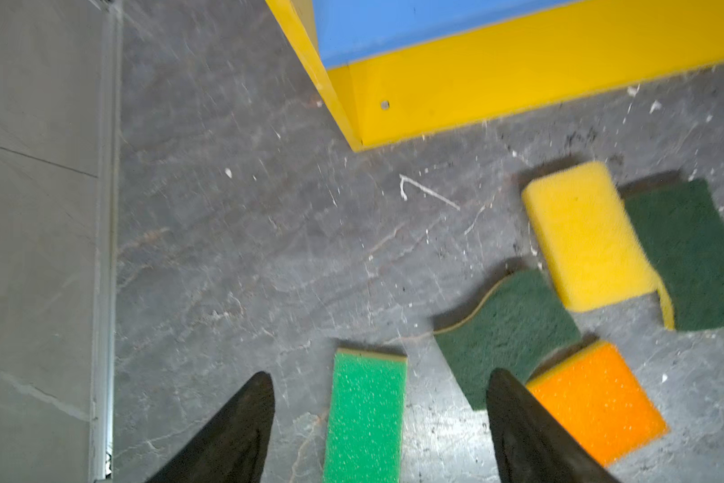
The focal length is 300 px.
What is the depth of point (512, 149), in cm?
30.8
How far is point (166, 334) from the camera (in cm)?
33.3
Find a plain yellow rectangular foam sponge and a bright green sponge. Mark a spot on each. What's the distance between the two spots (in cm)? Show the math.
Plain yellow rectangular foam sponge: pixel (601, 270), depth ≈ 25.5 cm
Bright green sponge: pixel (368, 395), depth ≈ 27.3 cm
Difference in the image plane ≈ 22.6 cm
Depth difference = 27.3 - 25.5 = 1.8 cm
Distance = sqrt(difference in the image plane^2 + depth difference^2) = sqrt(22.6^2 + 1.8^2) = 22.7 cm
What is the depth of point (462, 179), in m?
0.310
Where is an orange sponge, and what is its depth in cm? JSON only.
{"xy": [589, 391], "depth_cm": 24.7}
